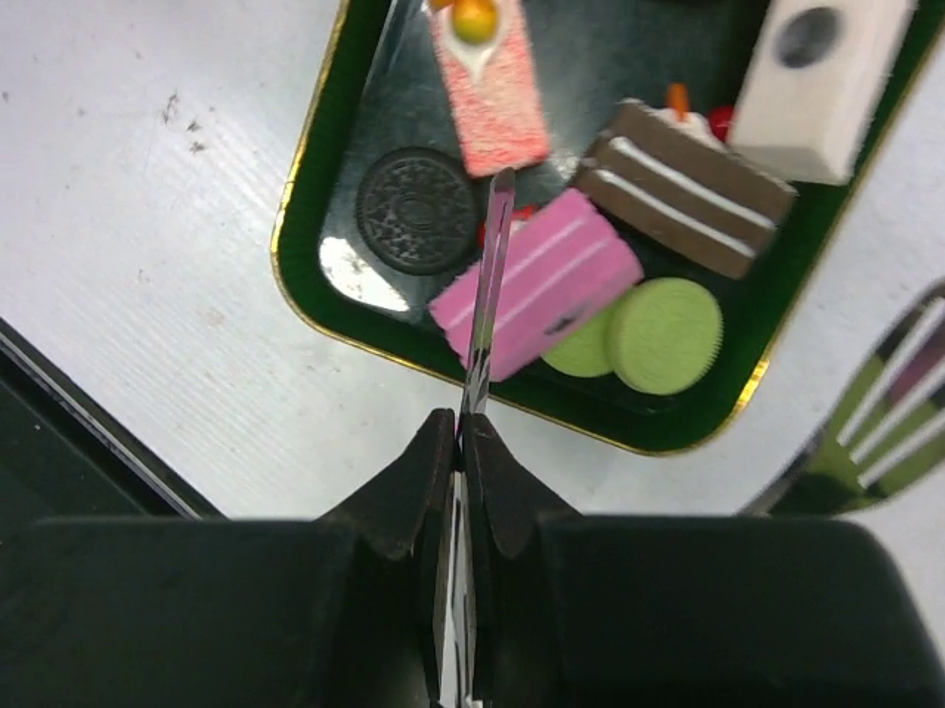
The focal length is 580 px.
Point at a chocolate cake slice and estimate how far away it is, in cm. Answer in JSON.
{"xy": [677, 188], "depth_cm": 19.0}
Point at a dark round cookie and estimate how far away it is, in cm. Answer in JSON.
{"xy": [415, 207], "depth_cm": 20.6}
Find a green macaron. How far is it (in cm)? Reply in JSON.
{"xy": [665, 335], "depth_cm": 21.2}
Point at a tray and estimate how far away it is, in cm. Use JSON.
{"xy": [378, 103], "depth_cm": 21.1}
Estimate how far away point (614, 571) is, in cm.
3.2
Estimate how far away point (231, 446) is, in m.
0.25
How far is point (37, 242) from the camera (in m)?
0.23
